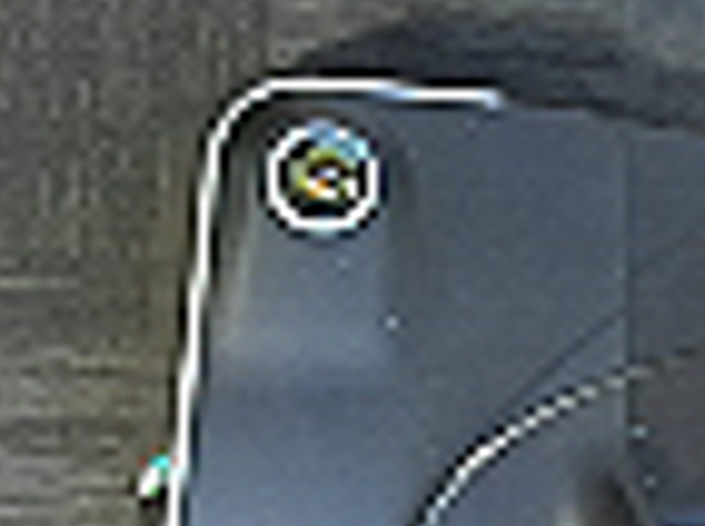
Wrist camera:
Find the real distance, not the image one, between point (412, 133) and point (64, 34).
Roughly 348 mm.
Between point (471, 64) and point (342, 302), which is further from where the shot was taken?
Point (471, 64).
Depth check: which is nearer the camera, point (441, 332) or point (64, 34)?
Point (441, 332).
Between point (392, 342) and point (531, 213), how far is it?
Roughly 104 mm.
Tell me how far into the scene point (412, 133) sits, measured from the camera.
Roughly 465 mm.
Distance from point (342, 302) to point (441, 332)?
Roughly 52 mm.
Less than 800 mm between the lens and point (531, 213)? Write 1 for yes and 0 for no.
1
